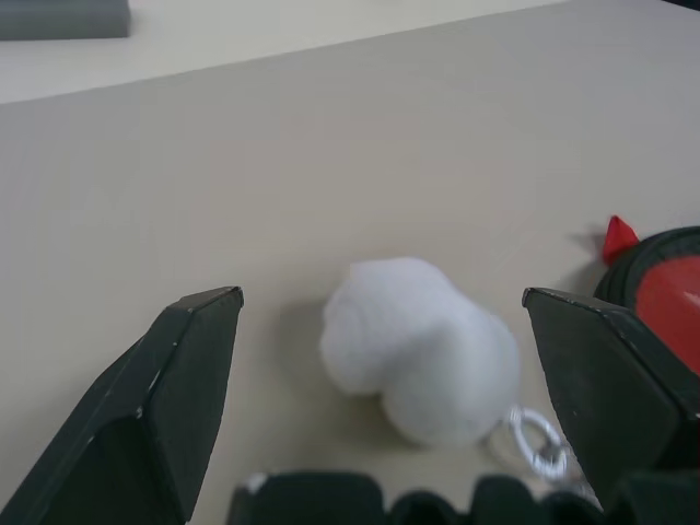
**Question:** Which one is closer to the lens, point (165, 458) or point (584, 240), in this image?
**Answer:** point (165, 458)

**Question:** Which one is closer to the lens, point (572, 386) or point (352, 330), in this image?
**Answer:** point (572, 386)

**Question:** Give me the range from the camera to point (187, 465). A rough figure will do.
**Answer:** about 69 mm

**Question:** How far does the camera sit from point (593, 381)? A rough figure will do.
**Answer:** about 75 mm

